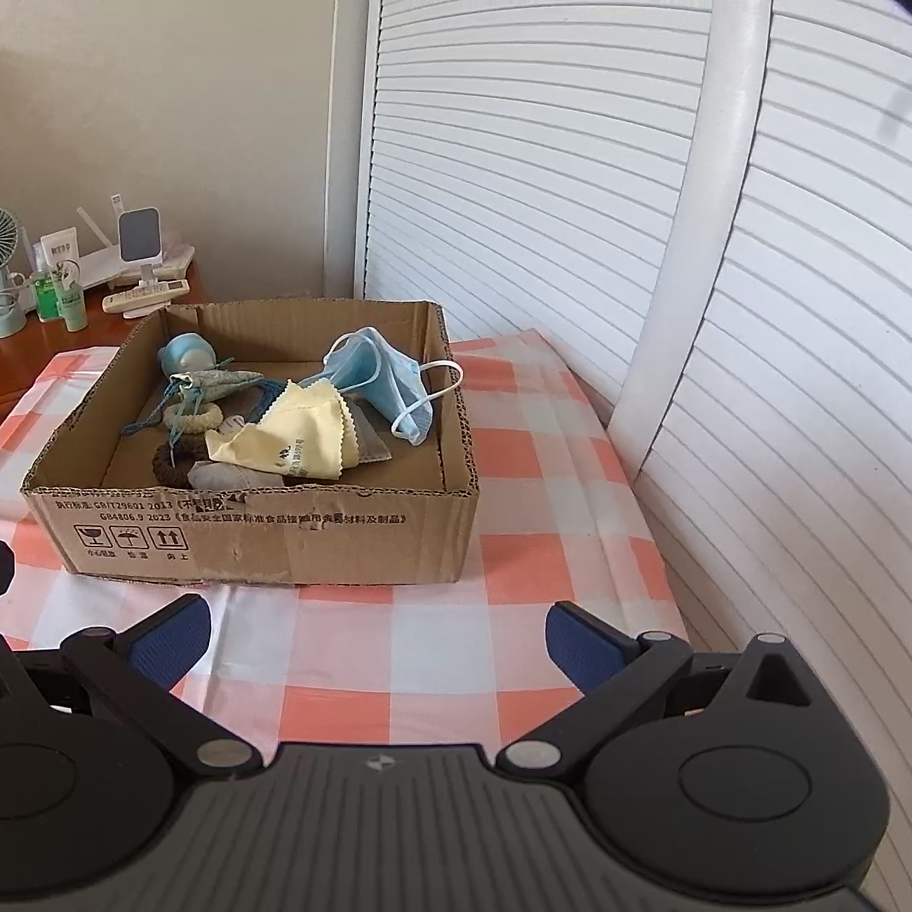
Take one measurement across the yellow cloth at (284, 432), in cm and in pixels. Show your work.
Real size ≈ 10.3 cm
Opposite edges: (206, 441), (353, 426)
Size in the image = √((353 − 206)² + (441 − 426)²) = 148 px
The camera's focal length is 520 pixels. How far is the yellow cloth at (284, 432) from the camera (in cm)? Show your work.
Depth = focal length × real size ÷ size in the image = 520 × 10.3 ÷ 148 = 36.2 cm
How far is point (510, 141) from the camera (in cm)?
50.5
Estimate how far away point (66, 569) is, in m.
0.292
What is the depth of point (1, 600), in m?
0.277
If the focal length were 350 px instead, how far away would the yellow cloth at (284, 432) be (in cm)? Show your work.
Depth = focal length × real size ÷ size in the image = 350 × 10.3 ÷ 148 = 24.4 cm
